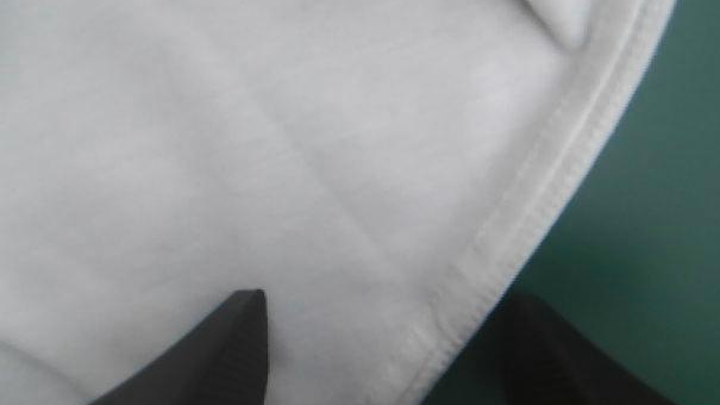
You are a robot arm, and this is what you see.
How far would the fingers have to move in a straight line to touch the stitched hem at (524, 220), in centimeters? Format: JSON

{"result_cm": 3.7}

